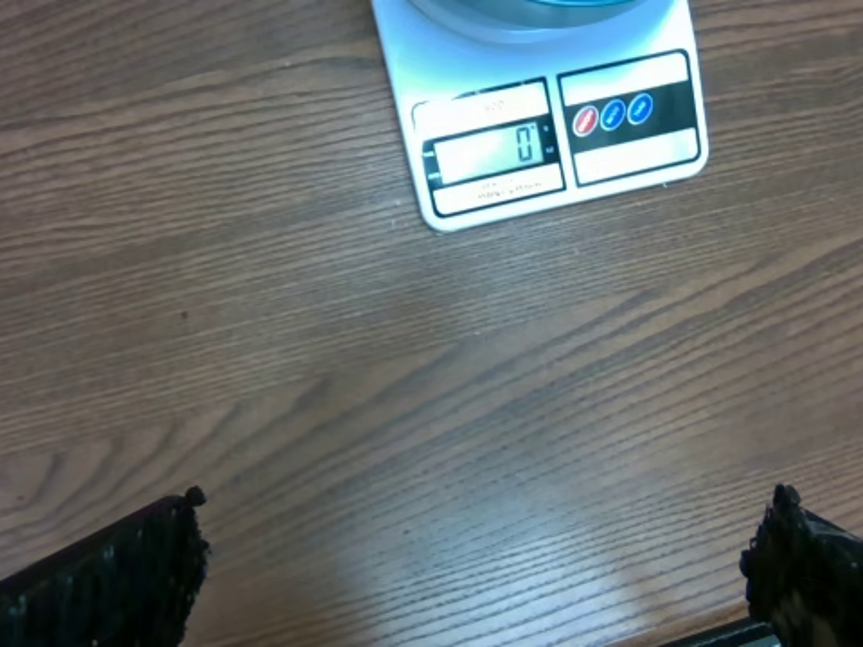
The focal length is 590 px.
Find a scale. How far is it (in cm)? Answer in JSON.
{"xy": [549, 92], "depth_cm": 28.7}
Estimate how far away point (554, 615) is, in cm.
33.5
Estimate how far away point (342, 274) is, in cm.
30.5
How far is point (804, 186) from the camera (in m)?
0.33
